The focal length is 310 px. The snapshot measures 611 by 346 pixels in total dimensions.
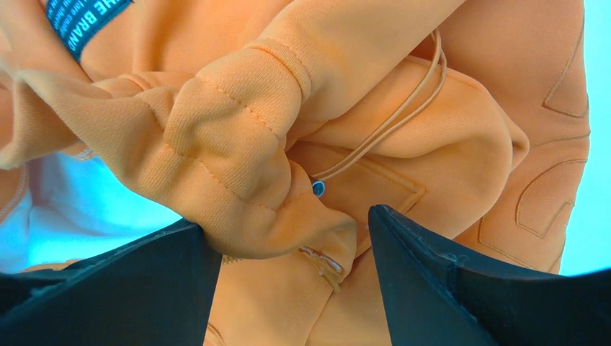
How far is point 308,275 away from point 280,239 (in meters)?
0.078

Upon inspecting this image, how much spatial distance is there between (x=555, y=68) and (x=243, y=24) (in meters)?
0.170

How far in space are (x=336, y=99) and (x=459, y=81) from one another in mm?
74

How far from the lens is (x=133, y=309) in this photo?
0.069 metres

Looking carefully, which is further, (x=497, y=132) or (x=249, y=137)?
(x=497, y=132)

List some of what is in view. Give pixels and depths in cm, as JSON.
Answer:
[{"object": "folded fabric bulge", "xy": [237, 159], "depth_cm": 10.7}]

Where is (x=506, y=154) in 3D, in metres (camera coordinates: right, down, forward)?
(0.106, -0.009, 0.161)

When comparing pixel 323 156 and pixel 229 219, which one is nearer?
pixel 229 219

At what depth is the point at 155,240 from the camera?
0.093 meters

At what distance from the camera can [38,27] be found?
167 millimetres

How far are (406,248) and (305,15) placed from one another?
0.093m

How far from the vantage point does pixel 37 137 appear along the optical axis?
0.338 ft

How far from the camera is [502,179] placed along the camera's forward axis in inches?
6.41

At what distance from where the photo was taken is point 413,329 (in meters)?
0.095

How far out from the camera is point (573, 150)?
7.40 inches

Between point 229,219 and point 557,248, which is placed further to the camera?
point 557,248

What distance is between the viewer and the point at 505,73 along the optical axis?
0.180m

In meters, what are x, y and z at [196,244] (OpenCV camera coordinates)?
(-0.038, 0.026, 0.109)
